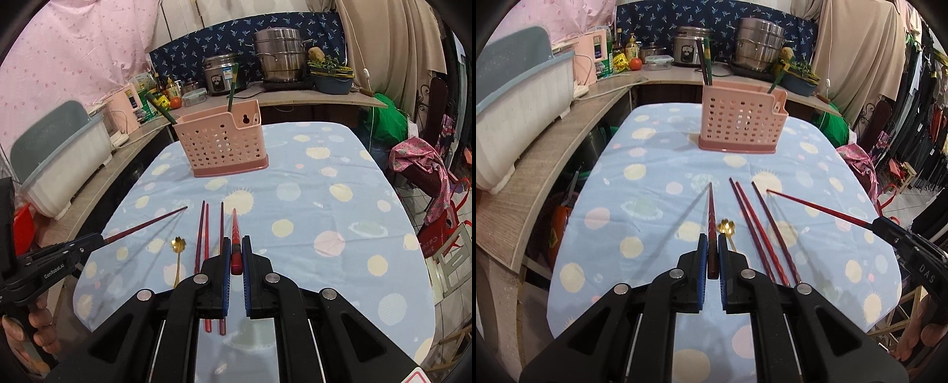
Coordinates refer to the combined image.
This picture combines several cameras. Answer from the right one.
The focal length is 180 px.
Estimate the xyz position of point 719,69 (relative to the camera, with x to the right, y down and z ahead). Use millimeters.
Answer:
(42, -730, 908)

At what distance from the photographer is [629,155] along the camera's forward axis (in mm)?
358

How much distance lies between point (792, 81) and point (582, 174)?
3.467 feet

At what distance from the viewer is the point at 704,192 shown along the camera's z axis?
0.314 m

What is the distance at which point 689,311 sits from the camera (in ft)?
0.207

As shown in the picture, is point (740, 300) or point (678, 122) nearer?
point (740, 300)

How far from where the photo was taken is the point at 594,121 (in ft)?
1.110

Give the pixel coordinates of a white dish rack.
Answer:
[520,112]

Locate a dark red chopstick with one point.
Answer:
(711,212)

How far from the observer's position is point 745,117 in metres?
0.339

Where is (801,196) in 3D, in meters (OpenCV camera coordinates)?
(0.178, 0.010, 0.334)

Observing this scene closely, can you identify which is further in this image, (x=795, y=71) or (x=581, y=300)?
(x=795, y=71)

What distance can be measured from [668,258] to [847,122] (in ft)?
5.160

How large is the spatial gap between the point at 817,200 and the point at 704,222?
0.774 feet

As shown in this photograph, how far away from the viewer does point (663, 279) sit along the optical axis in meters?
0.069

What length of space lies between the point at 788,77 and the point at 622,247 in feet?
3.392

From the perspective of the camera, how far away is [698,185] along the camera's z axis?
0.324m

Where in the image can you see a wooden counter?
[535, 159]

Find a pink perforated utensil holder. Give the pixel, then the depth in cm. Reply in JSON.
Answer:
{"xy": [742, 123], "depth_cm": 35.1}

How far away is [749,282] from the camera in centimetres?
6.9

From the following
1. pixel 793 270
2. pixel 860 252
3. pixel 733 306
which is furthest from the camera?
pixel 860 252
